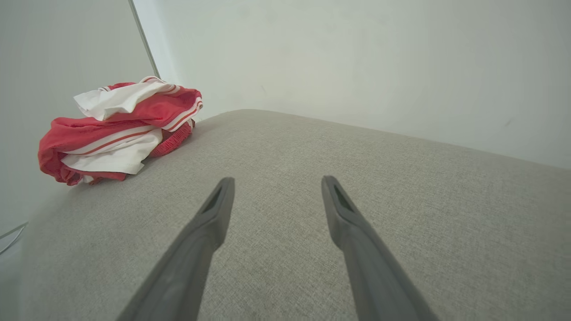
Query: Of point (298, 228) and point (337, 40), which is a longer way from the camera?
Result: Point (337, 40).
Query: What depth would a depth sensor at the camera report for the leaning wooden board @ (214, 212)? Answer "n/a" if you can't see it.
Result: n/a
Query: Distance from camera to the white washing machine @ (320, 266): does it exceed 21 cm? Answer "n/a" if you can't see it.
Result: n/a
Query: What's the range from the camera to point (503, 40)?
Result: 31.7 cm.
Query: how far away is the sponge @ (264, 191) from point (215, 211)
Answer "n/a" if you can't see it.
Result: n/a
